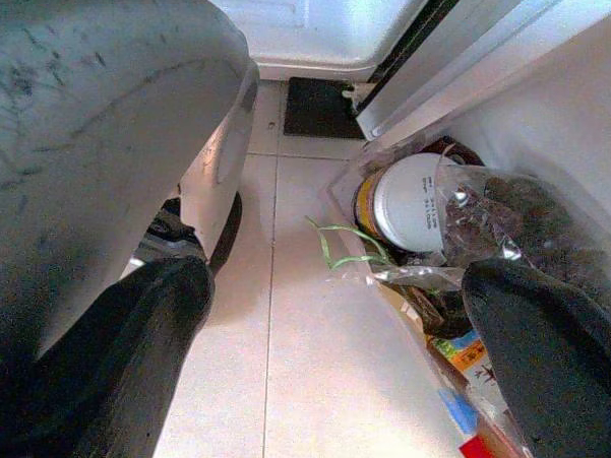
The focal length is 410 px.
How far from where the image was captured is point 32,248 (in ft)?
0.222

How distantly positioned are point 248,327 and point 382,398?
0.200 m

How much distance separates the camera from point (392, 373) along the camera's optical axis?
53.8 cm

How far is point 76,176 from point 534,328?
0.289 ft

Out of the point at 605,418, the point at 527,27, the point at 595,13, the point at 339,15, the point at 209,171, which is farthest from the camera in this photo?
the point at 339,15

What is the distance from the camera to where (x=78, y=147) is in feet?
0.244

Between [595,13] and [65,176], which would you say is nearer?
[65,176]

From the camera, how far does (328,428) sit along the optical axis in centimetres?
52.8

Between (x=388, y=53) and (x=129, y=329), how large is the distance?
0.386m

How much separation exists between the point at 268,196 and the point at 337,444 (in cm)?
34.1

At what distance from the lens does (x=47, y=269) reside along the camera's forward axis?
0.072 metres

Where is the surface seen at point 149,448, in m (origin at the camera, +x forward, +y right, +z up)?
(0.074, -0.028, -0.039)

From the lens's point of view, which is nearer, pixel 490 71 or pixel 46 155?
pixel 46 155

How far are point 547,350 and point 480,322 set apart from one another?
2.5 cm

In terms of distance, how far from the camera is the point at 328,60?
1.458 ft

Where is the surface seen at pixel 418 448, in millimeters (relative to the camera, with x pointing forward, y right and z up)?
(516, 142, -276)

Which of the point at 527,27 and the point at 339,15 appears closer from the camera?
the point at 527,27

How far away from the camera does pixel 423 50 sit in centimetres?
28.7

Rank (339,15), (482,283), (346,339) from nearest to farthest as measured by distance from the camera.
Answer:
1. (482,283)
2. (339,15)
3. (346,339)

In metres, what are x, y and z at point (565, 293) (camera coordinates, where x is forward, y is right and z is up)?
(0.072, 0.046, -0.011)

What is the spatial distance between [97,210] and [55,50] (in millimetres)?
30

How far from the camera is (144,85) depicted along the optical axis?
9.4 cm

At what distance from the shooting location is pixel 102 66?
8.0cm
